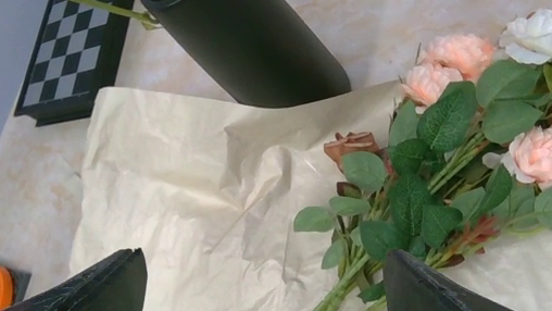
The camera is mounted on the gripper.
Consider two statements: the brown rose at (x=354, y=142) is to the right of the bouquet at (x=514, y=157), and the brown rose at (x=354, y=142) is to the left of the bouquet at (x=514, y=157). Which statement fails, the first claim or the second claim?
the first claim

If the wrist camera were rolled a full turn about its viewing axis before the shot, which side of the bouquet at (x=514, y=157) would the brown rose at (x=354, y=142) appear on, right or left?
left

